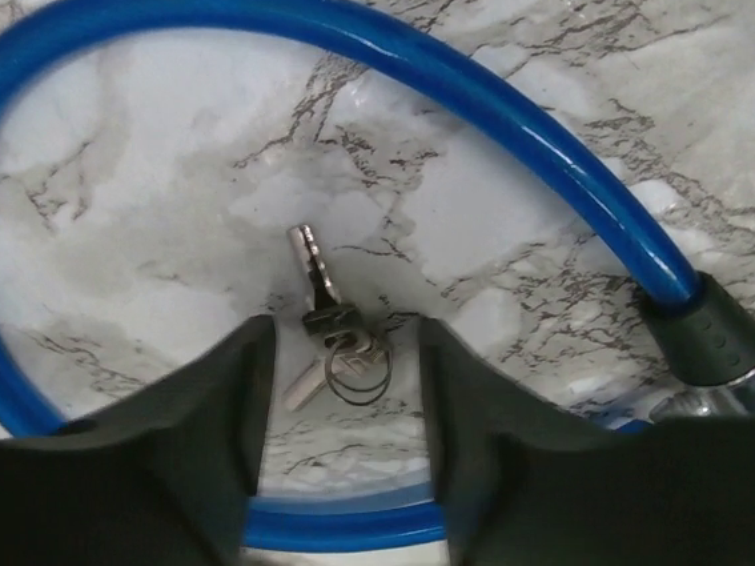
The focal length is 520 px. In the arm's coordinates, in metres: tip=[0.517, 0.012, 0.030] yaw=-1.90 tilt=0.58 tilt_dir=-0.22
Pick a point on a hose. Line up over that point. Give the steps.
Hose: pixel (223, 0)
Where the gripper would land: (348, 322)
Offset right in the image ≈ -0.028 m
Offset up in the image ≈ 0.085 m
Image right, in the arm's axes = (cos(yaw), sin(yaw)) = (cos(-1.90), sin(-1.90)) = (-0.323, -0.946)
Image up, in the arm's axes = (-sin(yaw), cos(yaw)) = (0.946, -0.323)
Move = offset right × image right + offset up × image up = -0.028 × (-0.323, -0.946) + 0.085 × (0.946, -0.323) = (0.089, -0.001) m
Target = tip + move = (0.517, 0.012) + (0.089, -0.001) = (0.606, 0.011) m
Length of the move = √(0.089² + (-0.001)²) = 0.089 m
Lined up before the move (within 0.02 m)? 0.089 ≥ 0.02, so no
